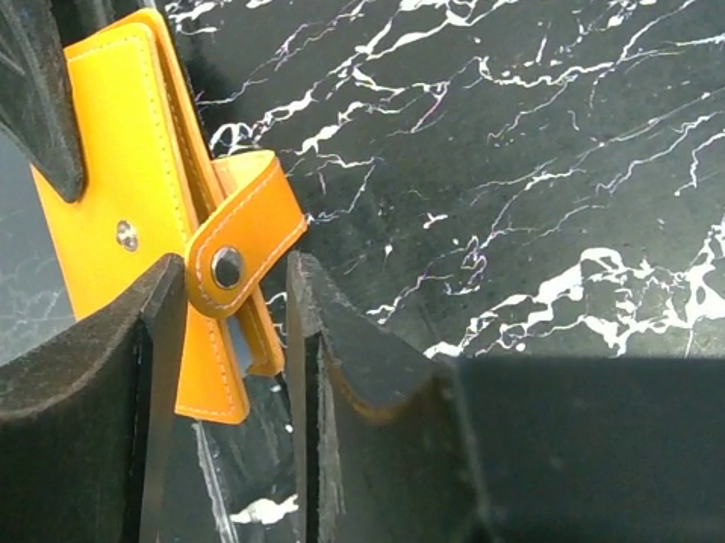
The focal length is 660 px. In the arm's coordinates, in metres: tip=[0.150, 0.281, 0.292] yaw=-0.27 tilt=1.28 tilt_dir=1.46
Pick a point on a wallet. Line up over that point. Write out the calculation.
Wallet: at (174, 201)
Where the gripper would land: (272, 284)
Offset right in the image ≈ -0.013 m
Offset up in the image ≈ 0.017 m
Image right, in the arm's axes = (cos(yaw), sin(yaw)) = (cos(-0.27), sin(-0.27)) = (0.964, -0.267)
Image up, in the arm's axes = (-sin(yaw), cos(yaw)) = (0.267, 0.964)
Move = offset right · image right + offset up · image up = -0.013 · (0.964, -0.267) + 0.017 · (0.267, 0.964) = (-0.008, 0.020) m
Target = tip + move = (0.150, 0.281) + (-0.008, 0.020) = (0.142, 0.301) m
Distance to move = √((-0.008)² + 0.020²) = 0.022 m
Already lined up (within 0.02 m)? 0.022 ≥ 0.02, so no
